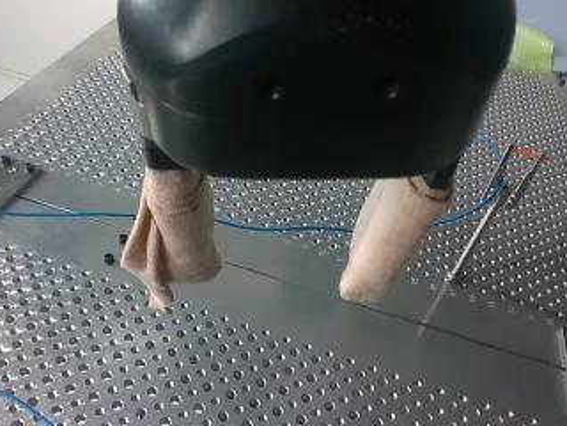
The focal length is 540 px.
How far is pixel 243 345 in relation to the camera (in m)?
0.472

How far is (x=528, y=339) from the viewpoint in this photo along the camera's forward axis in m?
0.536

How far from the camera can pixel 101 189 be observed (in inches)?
23.33

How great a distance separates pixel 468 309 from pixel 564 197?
0.284 meters

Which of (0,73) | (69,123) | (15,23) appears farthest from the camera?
(0,73)

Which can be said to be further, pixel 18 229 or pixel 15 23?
pixel 15 23

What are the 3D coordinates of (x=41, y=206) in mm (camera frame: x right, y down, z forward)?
(-254, -7, 556)

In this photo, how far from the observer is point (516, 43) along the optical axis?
108.6 centimetres

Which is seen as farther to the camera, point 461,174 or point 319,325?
point 461,174

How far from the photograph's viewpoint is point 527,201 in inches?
28.06

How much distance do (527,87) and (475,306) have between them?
0.571 meters

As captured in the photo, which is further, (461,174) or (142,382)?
(461,174)

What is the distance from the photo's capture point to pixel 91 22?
1.717 metres

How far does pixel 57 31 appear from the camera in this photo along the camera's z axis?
5.822ft

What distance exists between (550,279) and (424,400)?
0.240 meters

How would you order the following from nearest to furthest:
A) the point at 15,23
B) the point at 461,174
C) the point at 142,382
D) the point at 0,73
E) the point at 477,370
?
the point at 142,382 → the point at 477,370 → the point at 461,174 → the point at 15,23 → the point at 0,73

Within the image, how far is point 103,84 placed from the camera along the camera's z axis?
0.758m

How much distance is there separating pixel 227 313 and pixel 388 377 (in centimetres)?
15.4

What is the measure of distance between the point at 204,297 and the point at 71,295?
0.395 feet

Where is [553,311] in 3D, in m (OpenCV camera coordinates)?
(0.279, 0.102, 0.571)

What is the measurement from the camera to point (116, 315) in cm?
47.6

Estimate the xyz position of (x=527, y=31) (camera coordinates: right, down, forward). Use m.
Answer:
(0.472, -0.352, 1.088)

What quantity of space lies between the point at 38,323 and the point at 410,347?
13.14 inches
